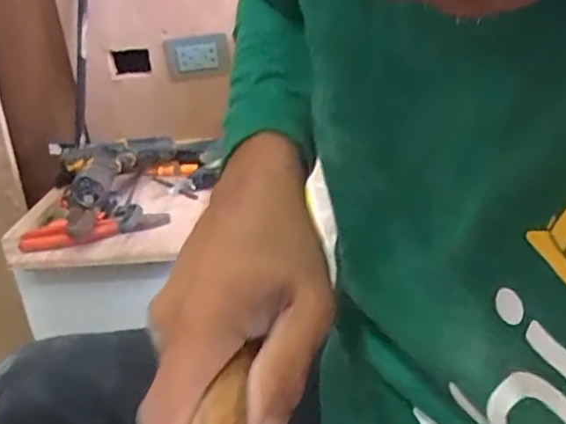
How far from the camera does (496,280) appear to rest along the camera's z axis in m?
0.221

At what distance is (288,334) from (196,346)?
0.042 m

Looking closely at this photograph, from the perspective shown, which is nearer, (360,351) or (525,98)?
(525,98)

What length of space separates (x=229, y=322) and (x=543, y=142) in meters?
0.141

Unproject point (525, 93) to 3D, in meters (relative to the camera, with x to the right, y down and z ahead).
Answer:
(0.076, -0.037, 0.196)

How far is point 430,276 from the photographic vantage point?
262mm

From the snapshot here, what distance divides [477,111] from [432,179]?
0.127 ft

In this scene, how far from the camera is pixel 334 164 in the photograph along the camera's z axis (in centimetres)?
32.0

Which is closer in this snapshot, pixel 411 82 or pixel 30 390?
pixel 411 82

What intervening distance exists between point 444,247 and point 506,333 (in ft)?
0.139

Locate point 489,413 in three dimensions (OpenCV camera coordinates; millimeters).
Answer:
(79, 78, 238)

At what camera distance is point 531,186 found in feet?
0.656

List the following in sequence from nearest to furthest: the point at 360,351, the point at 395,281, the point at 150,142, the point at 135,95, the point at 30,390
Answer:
the point at 395,281, the point at 360,351, the point at 30,390, the point at 150,142, the point at 135,95

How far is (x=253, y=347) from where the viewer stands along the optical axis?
0.274 m

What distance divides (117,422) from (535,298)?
14.63 inches

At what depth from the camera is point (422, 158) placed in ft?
0.818

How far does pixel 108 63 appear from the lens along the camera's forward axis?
1044 millimetres

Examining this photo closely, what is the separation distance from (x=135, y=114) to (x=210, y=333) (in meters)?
0.883

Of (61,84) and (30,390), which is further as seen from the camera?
(61,84)

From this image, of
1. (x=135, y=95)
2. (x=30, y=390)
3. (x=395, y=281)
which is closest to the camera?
(x=395, y=281)

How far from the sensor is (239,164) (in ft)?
1.137

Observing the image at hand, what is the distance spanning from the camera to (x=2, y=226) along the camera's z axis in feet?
3.650

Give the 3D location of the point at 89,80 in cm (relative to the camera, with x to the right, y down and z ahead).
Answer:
(-33.4, -22.7, 103.9)
